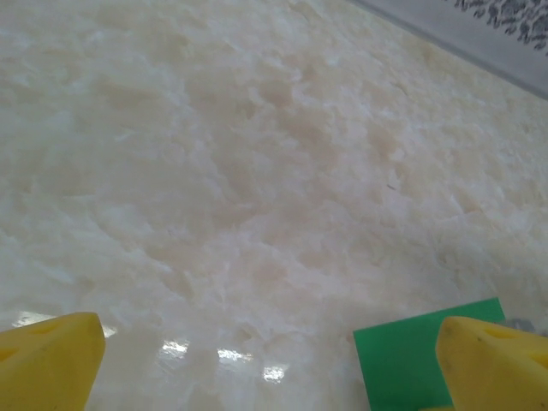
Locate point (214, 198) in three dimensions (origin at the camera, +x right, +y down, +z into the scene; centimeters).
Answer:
(-4.6, -0.9, 28.9)

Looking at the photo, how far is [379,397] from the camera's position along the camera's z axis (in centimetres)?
26.4

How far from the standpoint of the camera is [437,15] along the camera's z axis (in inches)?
19.09

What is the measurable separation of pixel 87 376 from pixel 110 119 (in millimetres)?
243

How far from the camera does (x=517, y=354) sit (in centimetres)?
6.9

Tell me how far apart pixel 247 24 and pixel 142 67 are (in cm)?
13.5

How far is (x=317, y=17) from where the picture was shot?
416 mm

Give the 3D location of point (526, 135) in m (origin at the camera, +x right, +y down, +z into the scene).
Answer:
(0.374, -0.106, 0.484)

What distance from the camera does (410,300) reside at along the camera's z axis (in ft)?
1.051

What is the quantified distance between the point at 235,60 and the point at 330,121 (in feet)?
0.386

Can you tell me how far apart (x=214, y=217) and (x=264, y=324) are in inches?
3.77

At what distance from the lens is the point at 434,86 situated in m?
0.449

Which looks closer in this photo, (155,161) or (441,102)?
(155,161)

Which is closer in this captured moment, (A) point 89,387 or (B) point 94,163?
(A) point 89,387

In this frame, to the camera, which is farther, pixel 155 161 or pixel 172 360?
pixel 155 161

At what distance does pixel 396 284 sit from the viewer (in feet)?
1.054

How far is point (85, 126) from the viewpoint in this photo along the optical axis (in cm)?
27.3

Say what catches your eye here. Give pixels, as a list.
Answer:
- green sheet (402, 360)
